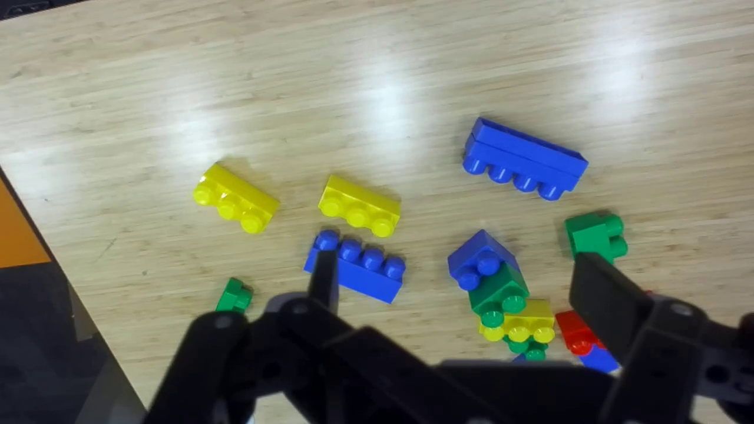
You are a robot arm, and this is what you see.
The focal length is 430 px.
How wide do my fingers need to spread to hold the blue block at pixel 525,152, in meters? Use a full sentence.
The breadth of the blue block at pixel 525,152 is about 0.061 m.
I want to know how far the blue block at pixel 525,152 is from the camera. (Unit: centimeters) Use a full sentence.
Relative to the camera, the blue block at pixel 525,152 sits at a depth of 48.0 cm.
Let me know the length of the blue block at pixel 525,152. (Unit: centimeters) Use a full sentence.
Physically, the blue block at pixel 525,152 is about 13.6 cm in length.
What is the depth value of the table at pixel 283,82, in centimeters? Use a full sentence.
The range from the camera to the table at pixel 283,82 is 49.5 cm.
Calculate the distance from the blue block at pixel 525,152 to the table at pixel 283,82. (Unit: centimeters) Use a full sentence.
The real-world distance between the blue block at pixel 525,152 and the table at pixel 283,82 is approximately 28.5 cm.
